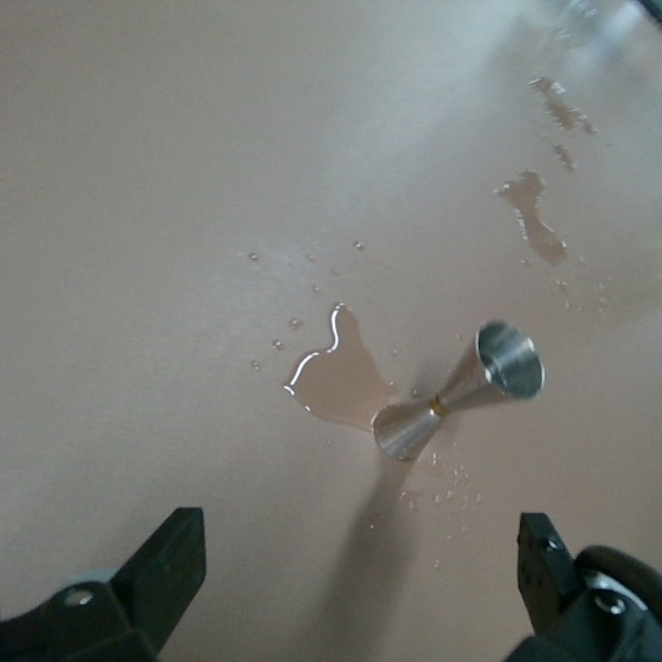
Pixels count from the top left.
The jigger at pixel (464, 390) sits 0.160 m from the gripper's fingertips.
